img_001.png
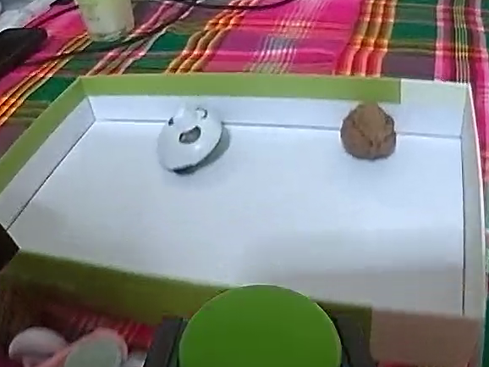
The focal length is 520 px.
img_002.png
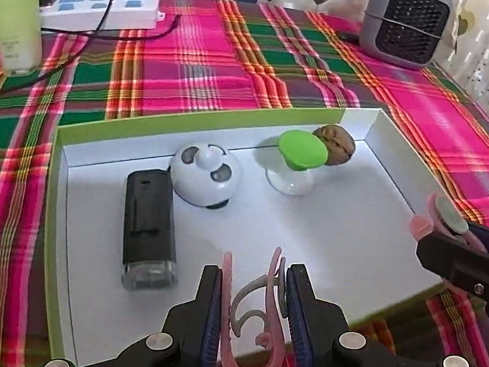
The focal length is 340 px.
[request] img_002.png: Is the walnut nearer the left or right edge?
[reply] right
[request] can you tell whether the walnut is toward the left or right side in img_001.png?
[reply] right
